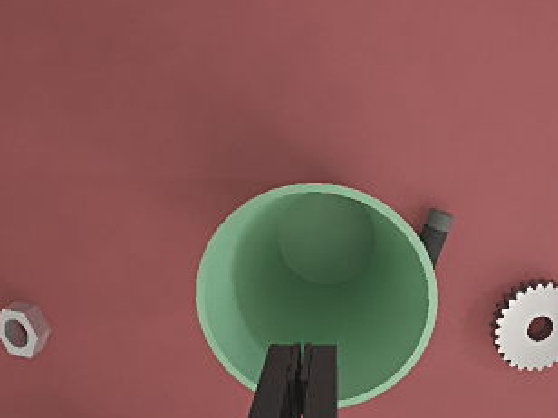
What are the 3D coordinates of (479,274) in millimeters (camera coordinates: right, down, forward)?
(114, 38, 271)

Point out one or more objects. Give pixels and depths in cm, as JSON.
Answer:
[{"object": "gear", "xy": [551, 332], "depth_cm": 25.8}, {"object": "cup", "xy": [317, 286], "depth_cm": 27.6}, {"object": "nut", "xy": [15, 332], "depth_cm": 31.3}]

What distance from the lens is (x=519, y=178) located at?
259mm

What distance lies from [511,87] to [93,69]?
24.3cm

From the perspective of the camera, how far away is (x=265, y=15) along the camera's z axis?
0.264 meters

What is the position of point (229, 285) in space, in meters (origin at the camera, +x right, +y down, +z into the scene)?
(-0.020, 0.031, 0.202)

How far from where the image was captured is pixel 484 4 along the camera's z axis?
24.6 centimetres

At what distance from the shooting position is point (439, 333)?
280 mm

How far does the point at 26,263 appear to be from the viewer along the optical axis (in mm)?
309

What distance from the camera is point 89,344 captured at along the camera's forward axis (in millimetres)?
312

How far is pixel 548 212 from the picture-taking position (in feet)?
0.852

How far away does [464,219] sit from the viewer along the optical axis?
0.267 meters
